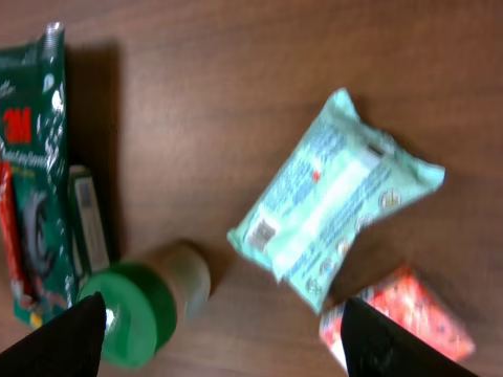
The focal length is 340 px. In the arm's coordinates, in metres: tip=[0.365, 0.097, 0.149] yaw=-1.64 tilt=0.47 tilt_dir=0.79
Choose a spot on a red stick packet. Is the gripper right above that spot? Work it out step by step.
Red stick packet: at (20, 284)
Spot straight below the gripper: (299, 216)
Error right in the picture ≈ -0.275 m
Error up in the picture ≈ -0.094 m
Picture right, in the arm's axes = (cos(yaw), sin(yaw)) = (cos(-1.64), sin(-1.64)) = (-0.069, -0.998)
Picture up, in the arm's axes = (-sin(yaw), cos(yaw)) = (0.998, -0.069)
Move = error right × picture right + error up × picture up = -0.275 × (-0.069, -0.998) + (-0.094) × (0.998, -0.069) = (-0.075, 0.281) m
Goal = tip + move = (0.365, 0.097) + (-0.075, 0.281) = (0.290, 0.378) m
Distance to move = √((-0.075)² + 0.281²) = 0.291 m
Lined up (within 0.02 m)? 0.291 ≥ 0.02, so no
